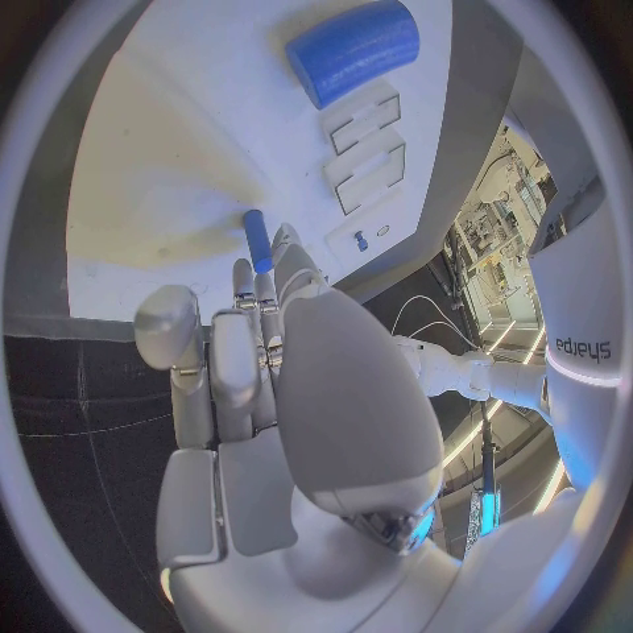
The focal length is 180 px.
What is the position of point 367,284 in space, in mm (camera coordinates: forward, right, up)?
(491, 163, 72)

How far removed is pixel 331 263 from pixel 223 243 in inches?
6.70

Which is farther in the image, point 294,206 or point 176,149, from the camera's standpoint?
point 294,206

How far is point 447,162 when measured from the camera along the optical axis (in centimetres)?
16.2

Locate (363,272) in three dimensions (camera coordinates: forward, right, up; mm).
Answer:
(390, 120, 79)

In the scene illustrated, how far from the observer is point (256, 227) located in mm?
125

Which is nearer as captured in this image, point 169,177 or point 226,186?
point 169,177

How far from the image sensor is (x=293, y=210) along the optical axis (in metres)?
0.158

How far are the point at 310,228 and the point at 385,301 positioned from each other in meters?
0.624

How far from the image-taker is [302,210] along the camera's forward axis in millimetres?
162

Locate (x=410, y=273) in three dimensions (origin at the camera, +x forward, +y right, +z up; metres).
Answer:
(0.652, 0.409, 0.137)

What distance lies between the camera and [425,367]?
0.343 m

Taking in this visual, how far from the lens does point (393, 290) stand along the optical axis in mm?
712

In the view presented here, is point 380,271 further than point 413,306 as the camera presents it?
No

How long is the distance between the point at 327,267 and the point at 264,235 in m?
0.169

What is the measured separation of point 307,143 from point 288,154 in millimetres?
16

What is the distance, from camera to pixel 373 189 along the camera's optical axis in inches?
5.60

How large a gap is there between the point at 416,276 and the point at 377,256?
1.544ft

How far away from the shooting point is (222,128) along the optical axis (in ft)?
0.243

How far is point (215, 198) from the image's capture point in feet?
0.365

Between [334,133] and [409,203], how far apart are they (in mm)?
178

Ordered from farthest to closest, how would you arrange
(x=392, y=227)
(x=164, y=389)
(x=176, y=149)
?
(x=164, y=389) → (x=392, y=227) → (x=176, y=149)

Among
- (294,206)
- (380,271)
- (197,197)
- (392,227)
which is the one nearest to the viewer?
(197,197)
